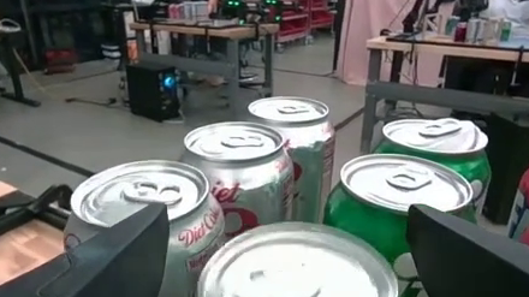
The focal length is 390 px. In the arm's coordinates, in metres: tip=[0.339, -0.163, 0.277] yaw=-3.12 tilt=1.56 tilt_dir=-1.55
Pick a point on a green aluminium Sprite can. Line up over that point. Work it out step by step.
Green aluminium Sprite can: pixel (299, 295)
Where the gripper would land: (298, 270)
Offset right in the image ≈ -0.001 m
Offset up in the image ≈ -0.009 m
Image right, in the arm's axes = (cos(yaw), sin(yaw)) = (cos(-3.12), sin(-3.12)) = (-1.000, -0.022)
Image up, in the arm's axes = (-sin(yaw), cos(yaw)) = (0.022, -1.000)
Move = offset right × image right + offset up × image up = -0.001 × (-1.000, -0.022) + (-0.009) × (0.022, -1.000) = (0.001, 0.009) m
Target = tip + move = (0.339, -0.163) + (0.001, 0.009) = (0.340, -0.154) m
Length of the move = √(0.001² + 0.009²) = 0.009 m
Lined up before the move (within 0.02 m)? 0.009 < 0.02, so yes
